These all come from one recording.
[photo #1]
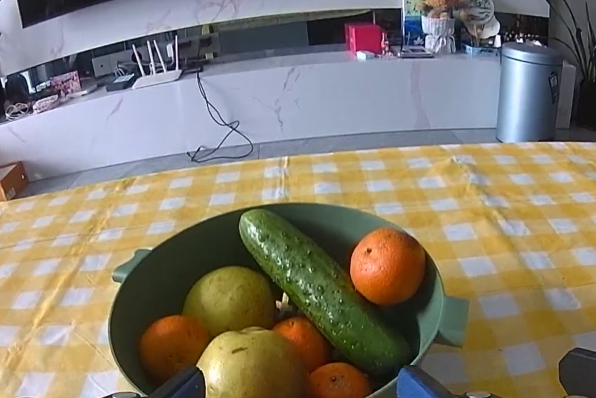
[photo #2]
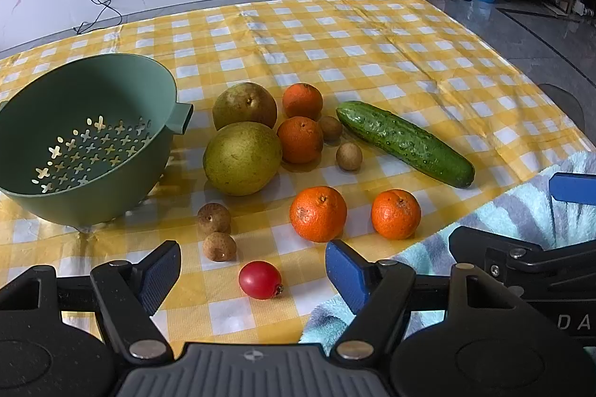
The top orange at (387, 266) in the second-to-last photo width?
roughly 1.8 inches

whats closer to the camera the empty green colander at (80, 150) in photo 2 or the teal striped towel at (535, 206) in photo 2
The teal striped towel is in front.

